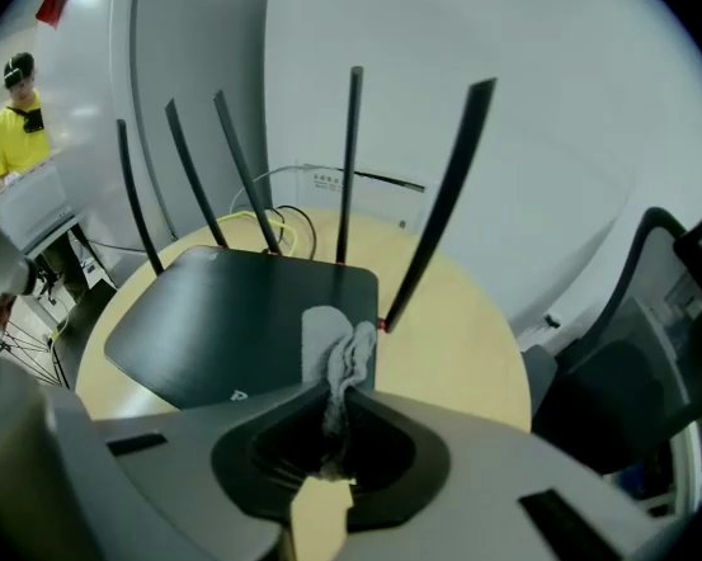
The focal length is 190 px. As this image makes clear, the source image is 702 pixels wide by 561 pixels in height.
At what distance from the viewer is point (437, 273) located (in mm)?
301

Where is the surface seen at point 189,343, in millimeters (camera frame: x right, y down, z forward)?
(-129, 51, 120)

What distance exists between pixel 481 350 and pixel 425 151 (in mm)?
376

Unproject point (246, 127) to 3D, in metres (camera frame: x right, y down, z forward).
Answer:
(-0.332, -0.505, 0.478)

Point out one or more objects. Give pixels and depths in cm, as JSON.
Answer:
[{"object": "small grey-white cloth", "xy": [340, 345], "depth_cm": 11.8}]

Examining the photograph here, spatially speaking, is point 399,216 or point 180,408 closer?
point 180,408

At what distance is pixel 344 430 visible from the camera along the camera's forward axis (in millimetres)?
98

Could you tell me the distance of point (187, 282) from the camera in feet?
0.538

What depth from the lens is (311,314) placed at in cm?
13.8

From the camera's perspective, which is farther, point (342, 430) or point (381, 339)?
point (381, 339)

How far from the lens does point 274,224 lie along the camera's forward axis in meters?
0.329

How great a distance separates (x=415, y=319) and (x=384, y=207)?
276 mm

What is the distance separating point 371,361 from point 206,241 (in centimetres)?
34.2

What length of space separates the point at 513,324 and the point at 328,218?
2.195ft

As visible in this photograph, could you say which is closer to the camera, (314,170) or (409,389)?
(409,389)

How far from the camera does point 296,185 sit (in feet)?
1.547

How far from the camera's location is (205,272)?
0.178 meters

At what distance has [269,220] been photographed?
1.083ft
